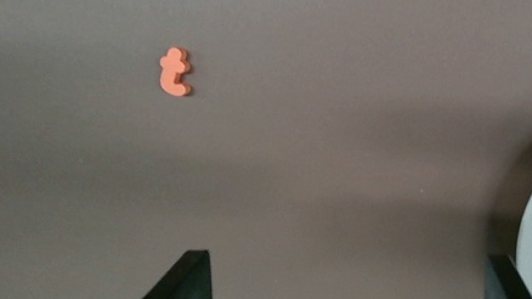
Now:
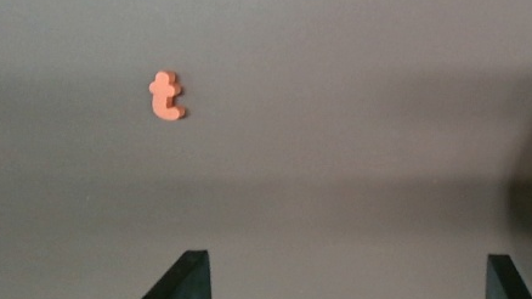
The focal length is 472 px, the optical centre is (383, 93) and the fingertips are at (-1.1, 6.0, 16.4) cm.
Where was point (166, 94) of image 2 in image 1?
[175, 70]
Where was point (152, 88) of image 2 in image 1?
[162, 62]
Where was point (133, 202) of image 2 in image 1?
[127, 172]
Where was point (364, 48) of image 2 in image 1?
[373, 54]
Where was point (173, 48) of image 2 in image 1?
[189, 26]
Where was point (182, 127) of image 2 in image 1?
[187, 104]
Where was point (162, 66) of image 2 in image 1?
[175, 42]
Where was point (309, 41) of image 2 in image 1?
[321, 40]
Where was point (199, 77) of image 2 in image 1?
[211, 58]
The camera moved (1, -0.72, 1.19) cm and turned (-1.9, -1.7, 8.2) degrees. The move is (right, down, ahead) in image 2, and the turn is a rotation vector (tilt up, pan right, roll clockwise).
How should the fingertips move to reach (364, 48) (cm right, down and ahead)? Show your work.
Match in image 1: (373, 54)
Lens distortion: small
Corrected for the turn = (373, 54) rotated by (1.9, 1.7, -8.2) degrees = (380, 39)
Parallax in x = 380 - 364 = 16 px
Pixels from centre = 380 - 383 = -3 px
Depth = (focal length * move right - pixels from centre * move ahead) / parallax = (472 * 1 - (-3) * 1.19) / 16 = (472 - (-3.57)) / 16 = 475.57 / 16 = 29.7 cm
Right of the camera = (x - centre x) * depth / focal length = (364 - 383) * 29.7 / 472 = -1.2 cm
Down from the camera = (y - centre y) * depth / focal length = (48 - 93) * 29.7 / 472 = -2.8 cm
Offset = (right, down, depth) - fingertips = (-1.2, -2.8, 29.7) - (-1.1, 6.0, 16.4) = (-0.1, -8.8, 13.3) cm
Between the fingers? no
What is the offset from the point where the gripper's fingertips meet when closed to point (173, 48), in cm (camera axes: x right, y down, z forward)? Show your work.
Match in image 1: (189, 26)
Lens distortion: small
Corrected for the turn = (189, 26) rotated by (1.9, 1.7, -8.2) degrees = (196, 38)
Parallax in x = 196 - 173 = 23 px
Pixels from centre = 196 - 383 = -187 px
Depth = (focal length * move right - pixels from centre * move ahead) / parallax = (472 * 1 - (-187) * 1.19) / 23 = (472 - (-222.53)) / 23 = 694.53 / 23 = 30.2 cm
Right of the camera: about -13.6 cm
Down from the camera: about -2.9 cm
Offset = (right, down, depth) - fingertips = (-13.6, -2.9, 30.2) - (-1.1, 6.0, 16.4) = (-12.5, -8.9, 13.8) cm
Between the fingers? no
